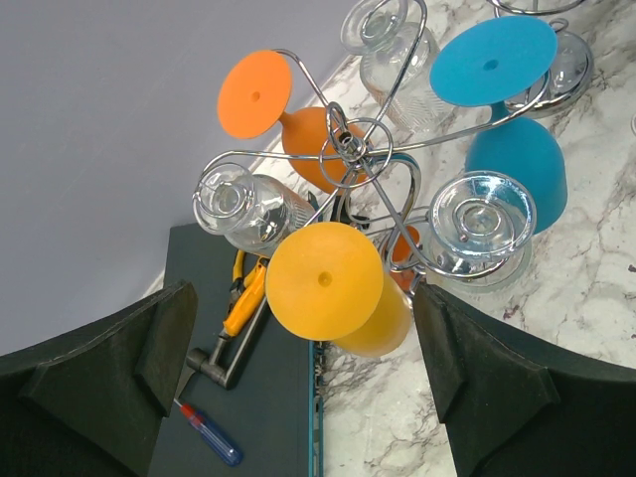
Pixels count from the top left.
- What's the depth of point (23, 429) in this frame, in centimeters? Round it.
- 7 centimeters
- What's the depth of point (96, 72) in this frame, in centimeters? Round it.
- 50 centimeters
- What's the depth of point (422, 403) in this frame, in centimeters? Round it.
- 51 centimeters
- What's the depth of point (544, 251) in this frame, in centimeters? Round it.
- 51 centimeters
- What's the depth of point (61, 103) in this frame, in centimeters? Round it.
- 49 centimeters
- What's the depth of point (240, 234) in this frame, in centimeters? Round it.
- 31 centimeters
